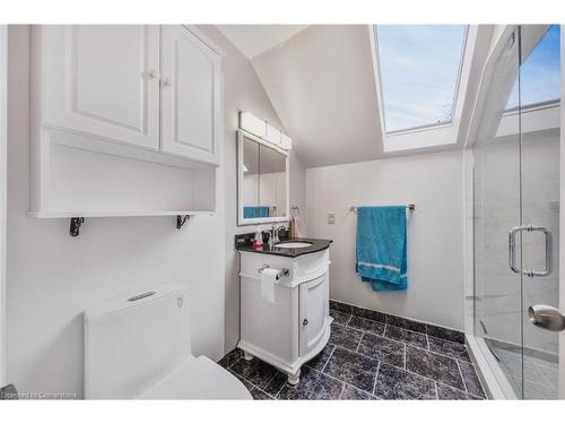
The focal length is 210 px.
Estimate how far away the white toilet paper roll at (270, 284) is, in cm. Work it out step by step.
Edges: (271, 267), (265, 300)
Real span ≈ 20.8 cm
Span in the image = √((271 - 265)² + (300 - 267)²) = 34 px
Distance = focal length × real span / span in the image = 210 × 20.8 / 34 = 128.5 cm
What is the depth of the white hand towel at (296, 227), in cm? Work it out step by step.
Edges: (293, 216), (296, 238)
Real span ≈ 23.2 cm
Span in the image = √((296 - 293)² + (238 - 216)²) = 22 px
Distance = focal length × real span / span in the image = 210 × 23.2 / 22 = 221.5 cm
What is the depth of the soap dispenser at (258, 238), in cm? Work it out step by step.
Edges: (260, 228), (257, 249)
Real span ≈ 17.4 cm
Span in the image = √((260 - 257)² + (249 - 228)²) = 21 px
Distance = focal length × real span / span in the image = 210 × 17.4 / 21 = 174.0 cm
